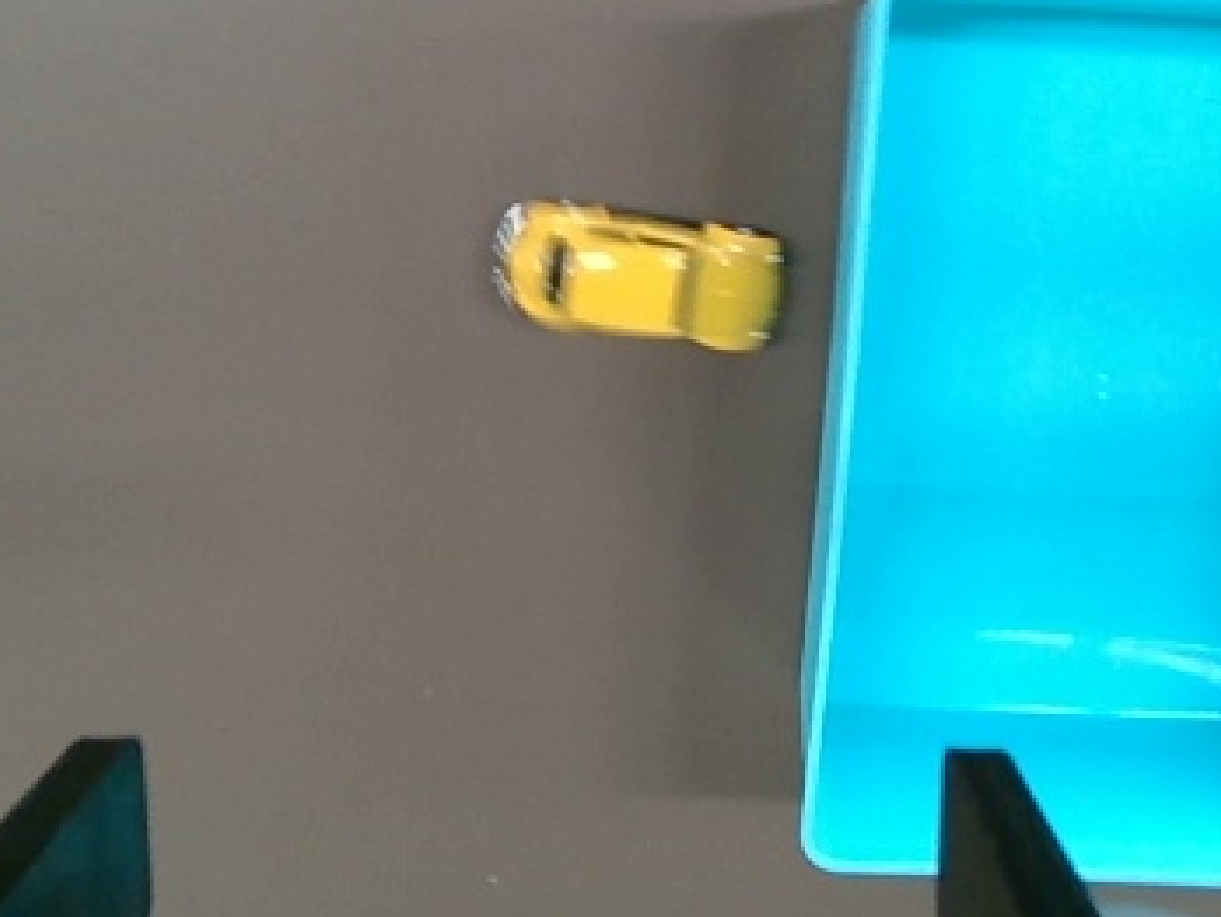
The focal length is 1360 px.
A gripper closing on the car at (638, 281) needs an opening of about 0.05 metres.
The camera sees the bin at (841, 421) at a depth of 0.47 metres.
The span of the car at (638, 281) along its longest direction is 0.11 metres.
